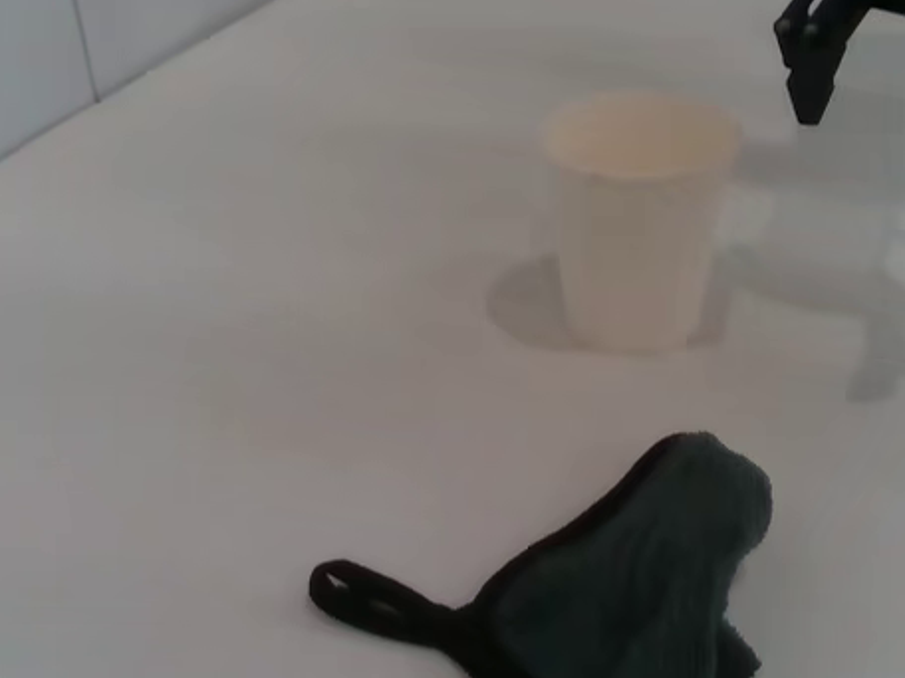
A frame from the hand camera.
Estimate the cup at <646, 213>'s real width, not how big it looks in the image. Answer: 0.059 meters.
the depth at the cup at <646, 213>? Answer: 0.413 meters.
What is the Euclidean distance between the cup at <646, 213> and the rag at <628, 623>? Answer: 0.145 meters.
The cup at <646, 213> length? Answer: 0.097 meters.
